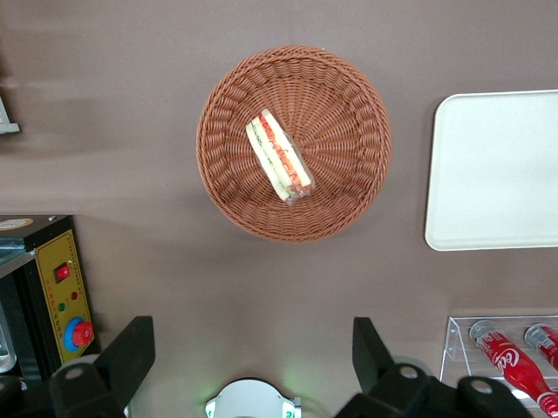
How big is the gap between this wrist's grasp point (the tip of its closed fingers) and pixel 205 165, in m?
0.389

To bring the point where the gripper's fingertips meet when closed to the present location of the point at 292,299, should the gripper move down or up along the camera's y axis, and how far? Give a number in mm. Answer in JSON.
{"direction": "down", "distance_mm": 111}

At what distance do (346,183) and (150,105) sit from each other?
13.54 inches

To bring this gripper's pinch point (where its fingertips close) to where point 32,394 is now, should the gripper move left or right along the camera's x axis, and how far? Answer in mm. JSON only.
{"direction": "left", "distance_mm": 63}

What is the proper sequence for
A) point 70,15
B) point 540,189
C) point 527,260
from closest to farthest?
point 70,15 < point 540,189 < point 527,260

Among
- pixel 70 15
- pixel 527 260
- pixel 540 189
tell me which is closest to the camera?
pixel 70 15

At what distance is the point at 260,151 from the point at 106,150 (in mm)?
275

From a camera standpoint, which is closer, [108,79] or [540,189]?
[108,79]

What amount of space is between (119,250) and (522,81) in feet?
2.415

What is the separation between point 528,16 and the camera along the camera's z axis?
1.637 ft

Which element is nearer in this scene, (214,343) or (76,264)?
(76,264)

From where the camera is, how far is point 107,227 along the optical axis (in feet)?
1.998

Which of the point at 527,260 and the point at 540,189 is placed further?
the point at 527,260

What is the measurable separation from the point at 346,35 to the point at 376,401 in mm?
537

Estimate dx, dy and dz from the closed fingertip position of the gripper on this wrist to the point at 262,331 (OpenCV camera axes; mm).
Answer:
(-25, 181, 505)

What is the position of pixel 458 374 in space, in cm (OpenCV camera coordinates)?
(36.2, 33.1, 68.7)

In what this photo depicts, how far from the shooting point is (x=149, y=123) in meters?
0.553

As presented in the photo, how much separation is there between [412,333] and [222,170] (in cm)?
48.2

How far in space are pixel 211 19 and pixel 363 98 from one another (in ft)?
0.845

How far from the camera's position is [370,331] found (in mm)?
130

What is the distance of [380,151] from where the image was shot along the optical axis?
50.6cm

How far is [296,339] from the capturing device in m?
0.671

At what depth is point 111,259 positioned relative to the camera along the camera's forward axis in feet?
2.058

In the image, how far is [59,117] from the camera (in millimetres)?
553

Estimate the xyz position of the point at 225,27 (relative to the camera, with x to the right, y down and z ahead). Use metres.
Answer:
(-0.085, -0.282, 0.510)

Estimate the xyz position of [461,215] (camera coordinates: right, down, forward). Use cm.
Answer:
(31.5, 0.3, 58.9)

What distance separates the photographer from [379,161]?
0.511 metres
